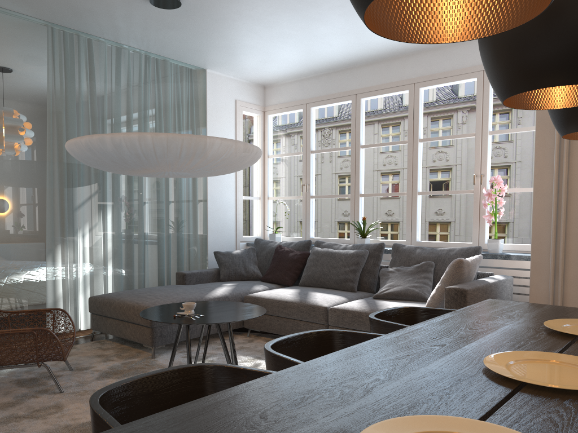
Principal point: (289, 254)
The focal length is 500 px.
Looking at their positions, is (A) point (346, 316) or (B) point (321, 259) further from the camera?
(B) point (321, 259)

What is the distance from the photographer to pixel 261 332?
4.86 metres

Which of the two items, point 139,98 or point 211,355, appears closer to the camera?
point 211,355

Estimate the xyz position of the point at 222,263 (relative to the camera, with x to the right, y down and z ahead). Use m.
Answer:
(-0.72, 0.10, 5.39)

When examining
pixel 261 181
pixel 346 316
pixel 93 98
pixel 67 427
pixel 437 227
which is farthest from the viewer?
pixel 437 227

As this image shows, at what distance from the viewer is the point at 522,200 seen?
5388cm

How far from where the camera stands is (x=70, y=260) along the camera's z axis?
4.53 metres

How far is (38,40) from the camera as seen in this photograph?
4.23 metres

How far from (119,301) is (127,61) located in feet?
7.84

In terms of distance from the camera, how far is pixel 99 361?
382cm

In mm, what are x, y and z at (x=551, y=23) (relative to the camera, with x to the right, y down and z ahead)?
(592, -520, 1128)

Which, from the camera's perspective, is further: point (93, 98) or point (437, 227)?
point (437, 227)

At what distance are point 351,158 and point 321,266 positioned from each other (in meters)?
1.42

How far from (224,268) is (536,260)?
9.99 ft

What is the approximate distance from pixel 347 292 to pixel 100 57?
3168 millimetres

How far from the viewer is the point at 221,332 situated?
3.28 metres

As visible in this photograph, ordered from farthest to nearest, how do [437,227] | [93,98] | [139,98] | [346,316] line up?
[437,227] > [139,98] > [93,98] > [346,316]

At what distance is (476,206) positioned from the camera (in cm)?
468

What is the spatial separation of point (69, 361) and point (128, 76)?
2.79 metres

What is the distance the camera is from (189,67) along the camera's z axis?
545 centimetres

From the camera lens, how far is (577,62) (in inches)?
44.8

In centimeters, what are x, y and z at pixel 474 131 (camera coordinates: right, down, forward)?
(2116, -1404, 5697)

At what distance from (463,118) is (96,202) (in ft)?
195
